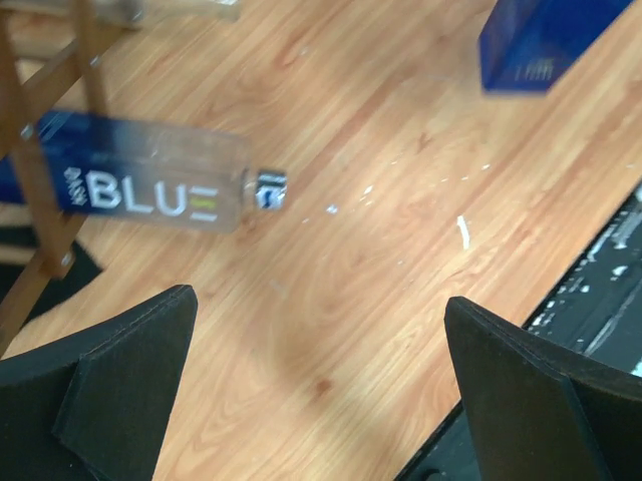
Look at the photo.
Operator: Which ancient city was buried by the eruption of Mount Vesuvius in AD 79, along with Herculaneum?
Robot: Pompeii
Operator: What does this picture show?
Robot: A gripper's two dark jaws are seen above a wood-grain surface, with a bottle in a wooden rack on the left and a blue object at the top right.
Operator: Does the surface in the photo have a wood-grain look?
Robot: Yes, it has a wood-grain look.
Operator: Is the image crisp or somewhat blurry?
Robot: The image is somewhat blurry, with soft edges on the objects.
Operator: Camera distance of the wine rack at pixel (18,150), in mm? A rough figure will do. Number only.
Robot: 247
